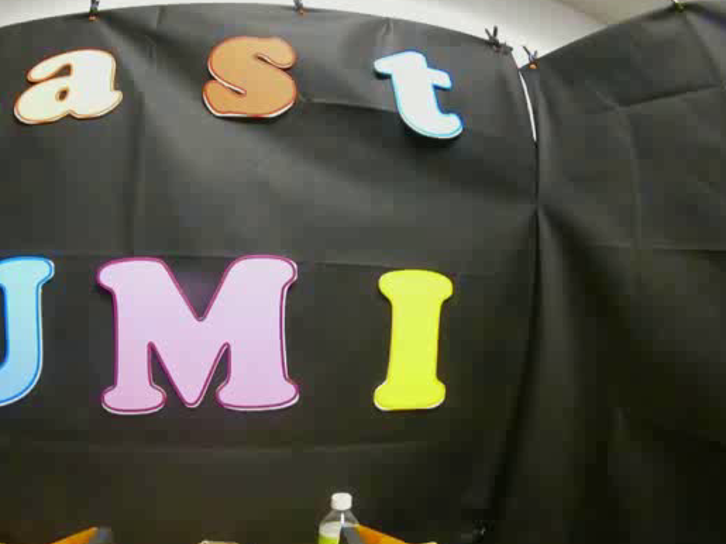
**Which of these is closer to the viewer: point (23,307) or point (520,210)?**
In this photo, of point (23,307) and point (520,210), the one closer to the camera is point (23,307).

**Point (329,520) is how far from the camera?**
Along the camera's viewing axis, point (329,520) is 586 mm out.

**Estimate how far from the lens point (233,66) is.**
From the lens, point (233,66) is about 911 mm away.

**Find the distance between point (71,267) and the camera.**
Point (71,267) appears at a camera distance of 720 mm.

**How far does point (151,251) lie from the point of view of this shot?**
From the look of it, point (151,251) is 775 mm from the camera.

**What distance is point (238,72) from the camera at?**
The image puts point (238,72) at a depth of 913 mm.

